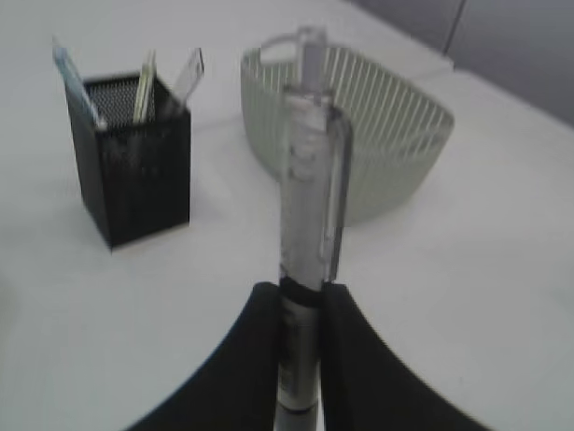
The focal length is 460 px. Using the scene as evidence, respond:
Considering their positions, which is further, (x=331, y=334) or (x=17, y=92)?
(x=17, y=92)

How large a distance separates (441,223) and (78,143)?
342 millimetres

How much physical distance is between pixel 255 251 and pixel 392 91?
9.86 inches

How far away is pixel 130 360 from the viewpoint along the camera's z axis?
0.31m

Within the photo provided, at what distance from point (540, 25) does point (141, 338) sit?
81.5cm

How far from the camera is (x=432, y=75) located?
75.3 cm

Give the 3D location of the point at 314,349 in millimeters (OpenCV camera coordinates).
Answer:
(7, 33, 115)

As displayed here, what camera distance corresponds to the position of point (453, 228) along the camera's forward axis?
0.46 m

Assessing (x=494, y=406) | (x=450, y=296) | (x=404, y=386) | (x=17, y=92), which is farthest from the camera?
(x=17, y=92)

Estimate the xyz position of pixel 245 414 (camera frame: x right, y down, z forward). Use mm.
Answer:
(-6, 28, 67)

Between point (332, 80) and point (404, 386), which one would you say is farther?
point (332, 80)

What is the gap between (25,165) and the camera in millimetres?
446

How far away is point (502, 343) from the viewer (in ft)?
1.19

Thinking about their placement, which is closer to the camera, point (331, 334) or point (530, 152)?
point (331, 334)

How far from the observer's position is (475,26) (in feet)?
2.91

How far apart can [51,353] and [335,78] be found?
42.1cm

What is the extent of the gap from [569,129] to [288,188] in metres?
0.71

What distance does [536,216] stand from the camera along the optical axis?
496 millimetres

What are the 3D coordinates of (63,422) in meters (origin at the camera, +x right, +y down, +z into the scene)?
(-0.132, 0.121, 0.279)

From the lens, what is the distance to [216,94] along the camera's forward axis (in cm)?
60.4

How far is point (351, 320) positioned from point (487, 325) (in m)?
0.32

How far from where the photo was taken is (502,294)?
403 millimetres

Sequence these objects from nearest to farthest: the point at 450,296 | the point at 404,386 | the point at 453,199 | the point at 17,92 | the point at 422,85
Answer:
the point at 404,386
the point at 450,296
the point at 453,199
the point at 17,92
the point at 422,85
